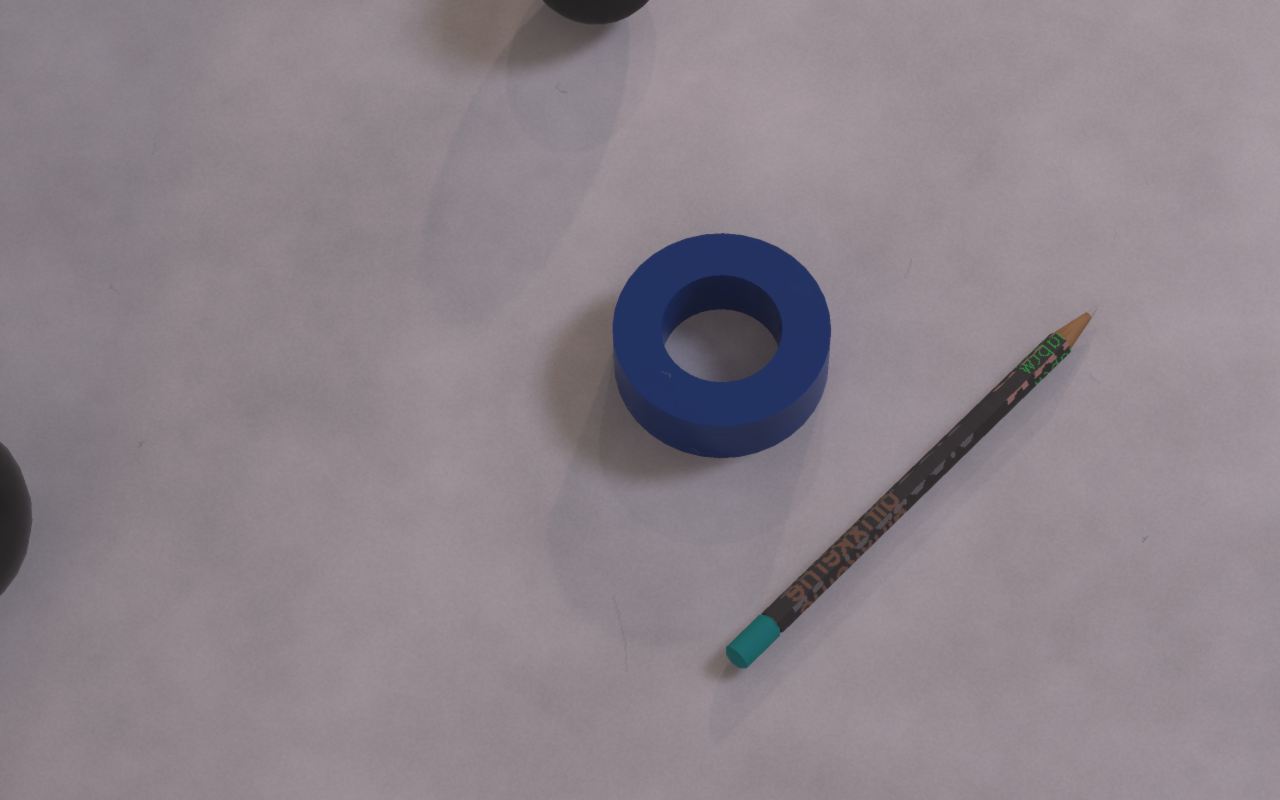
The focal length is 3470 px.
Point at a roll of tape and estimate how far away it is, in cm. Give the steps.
Position in the image: (723, 285)
Edges: (721, 233), (721, 457)
Size in pixels = 457 - 233 = 224 px
Real size: about 6.1 cm
Distance = focal length * real size / size in pixels = 3470 * 6.1 / 224 = 94.5 cm
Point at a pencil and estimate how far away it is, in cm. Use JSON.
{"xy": [904, 494], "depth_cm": 90.5}
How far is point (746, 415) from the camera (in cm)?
90.3
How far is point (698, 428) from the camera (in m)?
0.904
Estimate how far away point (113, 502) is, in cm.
91.5
